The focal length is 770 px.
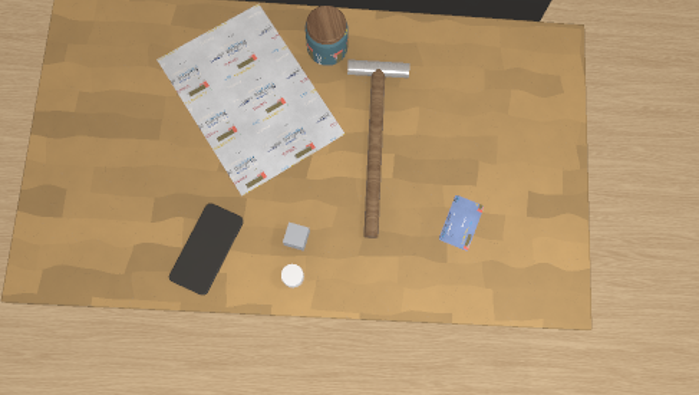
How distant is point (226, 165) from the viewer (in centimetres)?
134.4

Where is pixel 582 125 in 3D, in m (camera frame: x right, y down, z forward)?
(0.422, -0.130, 1.367)

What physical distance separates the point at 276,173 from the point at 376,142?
0.18 meters

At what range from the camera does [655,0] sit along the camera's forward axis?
223.4cm

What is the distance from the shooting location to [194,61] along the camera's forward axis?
1.39 metres

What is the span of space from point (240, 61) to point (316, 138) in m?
0.20

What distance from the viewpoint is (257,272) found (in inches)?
51.38

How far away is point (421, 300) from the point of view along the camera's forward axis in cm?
129.7

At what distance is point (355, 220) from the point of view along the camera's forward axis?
4.349ft

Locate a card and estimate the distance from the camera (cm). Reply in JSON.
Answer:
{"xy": [461, 223], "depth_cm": 132.5}

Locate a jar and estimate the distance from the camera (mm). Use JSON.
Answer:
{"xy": [326, 35], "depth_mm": 1288}

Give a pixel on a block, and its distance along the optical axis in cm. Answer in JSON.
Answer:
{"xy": [296, 236], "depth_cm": 128.3}

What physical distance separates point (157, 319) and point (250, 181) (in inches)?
32.55

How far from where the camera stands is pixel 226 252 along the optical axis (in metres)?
1.30

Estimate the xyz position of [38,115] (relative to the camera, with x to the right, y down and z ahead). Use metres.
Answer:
(-0.540, -0.143, 1.361)

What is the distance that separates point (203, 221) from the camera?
4.312 ft

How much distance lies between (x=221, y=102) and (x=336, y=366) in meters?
0.89
